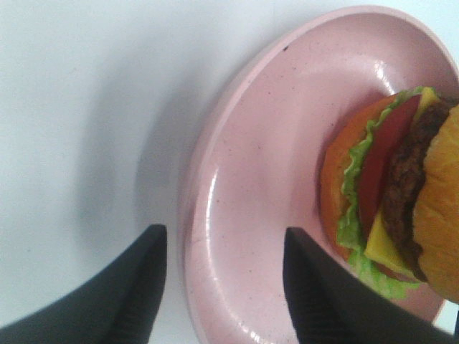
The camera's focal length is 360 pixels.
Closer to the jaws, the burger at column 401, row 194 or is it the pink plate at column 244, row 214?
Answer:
The pink plate.
